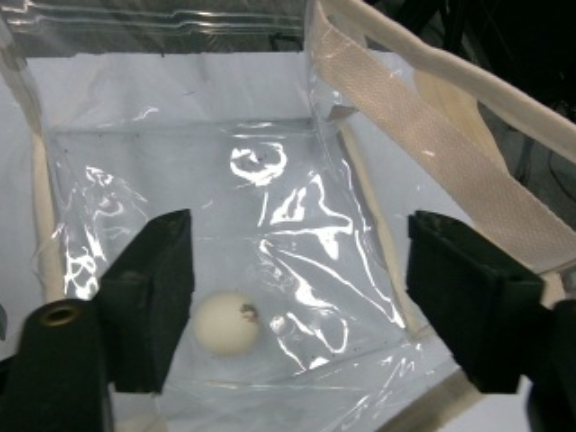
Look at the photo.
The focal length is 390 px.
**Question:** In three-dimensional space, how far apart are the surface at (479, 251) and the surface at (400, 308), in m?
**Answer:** about 0.241 meters

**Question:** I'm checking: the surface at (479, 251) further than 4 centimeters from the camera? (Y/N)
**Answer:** Y

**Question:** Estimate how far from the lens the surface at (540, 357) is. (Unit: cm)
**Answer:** about 6.8 centimeters

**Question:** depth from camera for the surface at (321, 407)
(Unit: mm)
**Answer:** about 264 millimeters

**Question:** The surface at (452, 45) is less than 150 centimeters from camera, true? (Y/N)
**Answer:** Y

